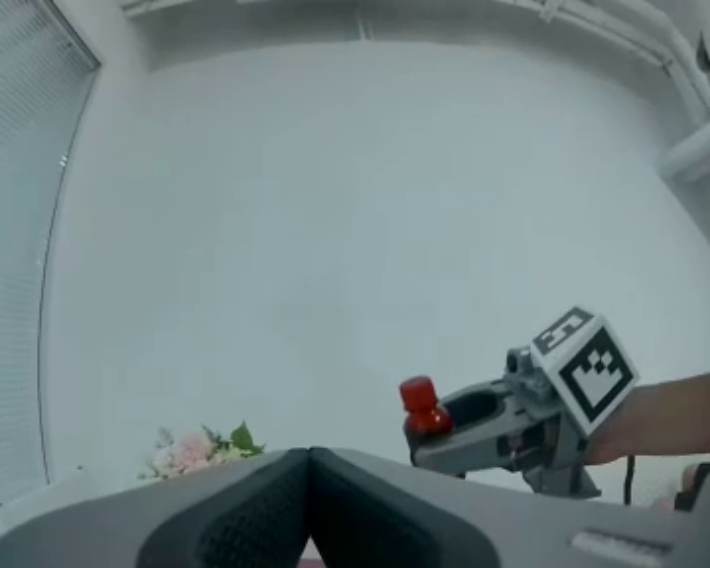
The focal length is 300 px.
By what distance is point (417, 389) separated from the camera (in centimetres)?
24.9

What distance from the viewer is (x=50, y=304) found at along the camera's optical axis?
0.608 metres

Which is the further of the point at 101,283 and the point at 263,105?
the point at 263,105

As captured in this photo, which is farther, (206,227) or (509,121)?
(509,121)

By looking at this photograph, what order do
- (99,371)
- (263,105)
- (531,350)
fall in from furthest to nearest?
(263,105)
(99,371)
(531,350)

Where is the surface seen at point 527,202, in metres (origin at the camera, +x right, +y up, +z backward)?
(0.645, 0.306, -1.042)

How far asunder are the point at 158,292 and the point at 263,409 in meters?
0.516

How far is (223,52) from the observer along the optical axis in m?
1.103

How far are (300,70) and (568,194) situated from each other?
1.197 m

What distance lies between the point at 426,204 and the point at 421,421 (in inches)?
34.13

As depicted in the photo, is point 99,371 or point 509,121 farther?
point 509,121

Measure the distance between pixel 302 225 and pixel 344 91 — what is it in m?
0.609

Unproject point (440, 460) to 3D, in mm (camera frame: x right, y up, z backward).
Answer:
(74, -143, -220)

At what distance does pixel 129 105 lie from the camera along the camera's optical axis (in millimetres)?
957

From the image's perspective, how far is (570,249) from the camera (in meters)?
1.019

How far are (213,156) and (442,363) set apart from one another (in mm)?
1063

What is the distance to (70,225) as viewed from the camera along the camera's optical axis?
69.4 cm

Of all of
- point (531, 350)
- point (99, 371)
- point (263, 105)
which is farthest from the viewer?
point (263, 105)

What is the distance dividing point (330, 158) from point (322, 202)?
0.175m

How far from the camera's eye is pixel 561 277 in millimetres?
990

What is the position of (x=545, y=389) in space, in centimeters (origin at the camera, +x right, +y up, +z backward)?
(16.1, -8.5, -22.4)

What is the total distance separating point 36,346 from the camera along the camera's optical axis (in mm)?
551

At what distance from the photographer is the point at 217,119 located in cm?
101.4
